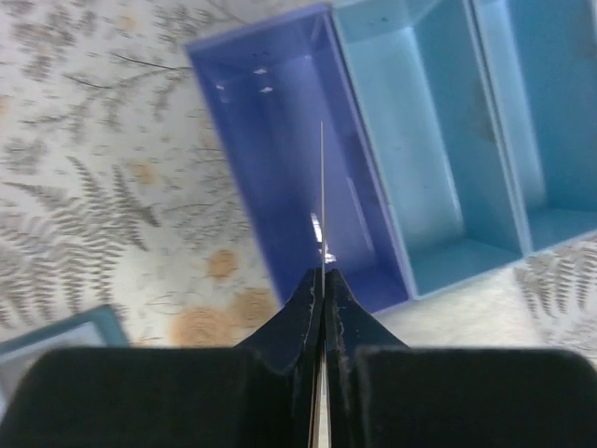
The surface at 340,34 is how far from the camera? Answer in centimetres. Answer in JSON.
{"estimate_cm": 20.5}
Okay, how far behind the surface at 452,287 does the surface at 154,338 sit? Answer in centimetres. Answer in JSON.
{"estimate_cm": 6.3}
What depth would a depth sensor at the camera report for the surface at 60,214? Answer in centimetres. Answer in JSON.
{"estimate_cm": 27.8}
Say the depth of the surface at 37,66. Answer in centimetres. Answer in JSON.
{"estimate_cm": 26.5}
